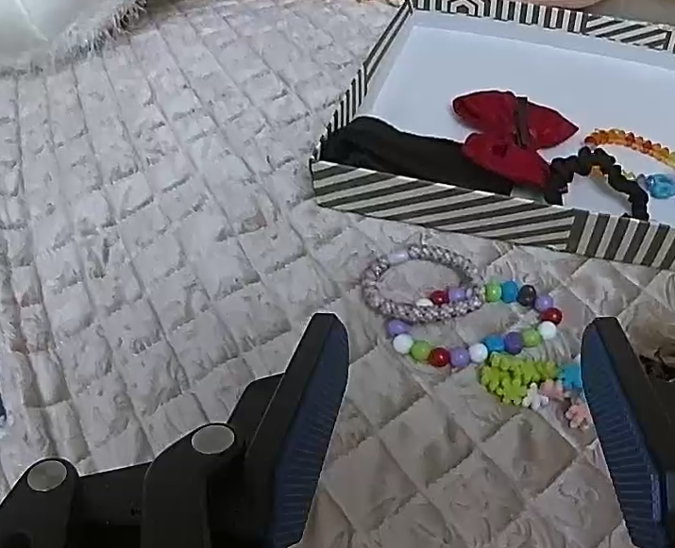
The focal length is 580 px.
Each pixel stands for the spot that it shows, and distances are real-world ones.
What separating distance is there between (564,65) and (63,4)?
1.445 feet

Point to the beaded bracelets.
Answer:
(470, 323)

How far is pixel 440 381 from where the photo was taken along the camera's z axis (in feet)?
0.87

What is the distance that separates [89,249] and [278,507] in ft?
1.00

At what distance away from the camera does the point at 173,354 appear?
0.939 ft

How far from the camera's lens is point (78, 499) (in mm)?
78

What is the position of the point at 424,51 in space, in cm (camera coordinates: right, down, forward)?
(6.6, -17.7, 43.7)

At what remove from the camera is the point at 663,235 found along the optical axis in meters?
0.27

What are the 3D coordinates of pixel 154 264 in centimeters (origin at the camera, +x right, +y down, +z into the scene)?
(-10.6, -0.3, 32.6)

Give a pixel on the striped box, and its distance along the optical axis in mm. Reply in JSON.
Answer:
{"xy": [593, 238], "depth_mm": 285}

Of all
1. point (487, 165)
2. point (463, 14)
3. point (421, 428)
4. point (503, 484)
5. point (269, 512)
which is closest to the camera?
point (269, 512)

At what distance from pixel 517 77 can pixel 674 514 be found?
1.311ft

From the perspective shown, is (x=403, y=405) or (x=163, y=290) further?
(x=163, y=290)

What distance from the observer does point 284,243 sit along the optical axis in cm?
32.7

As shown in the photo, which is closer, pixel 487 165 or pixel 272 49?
pixel 487 165

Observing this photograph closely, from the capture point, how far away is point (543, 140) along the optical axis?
0.35m

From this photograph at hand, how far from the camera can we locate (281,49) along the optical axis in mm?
467

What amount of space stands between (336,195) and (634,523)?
27.3 centimetres

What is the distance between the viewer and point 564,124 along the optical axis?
0.35 meters
